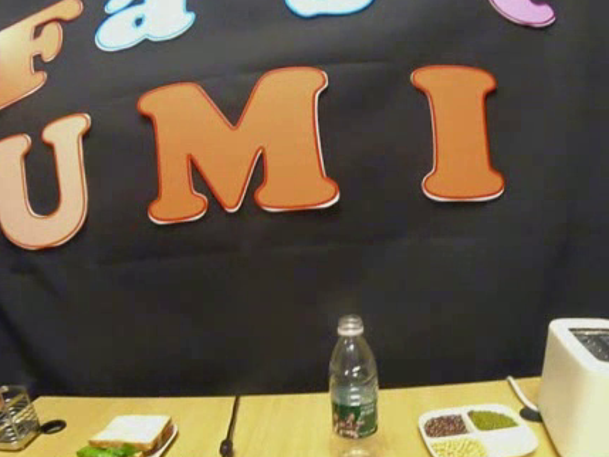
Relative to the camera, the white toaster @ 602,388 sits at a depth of 39.0cm.
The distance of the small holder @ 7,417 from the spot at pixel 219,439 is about 33.4cm.
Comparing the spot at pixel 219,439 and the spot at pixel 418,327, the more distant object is the spot at pixel 418,327.
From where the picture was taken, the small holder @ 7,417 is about 51.6cm away.
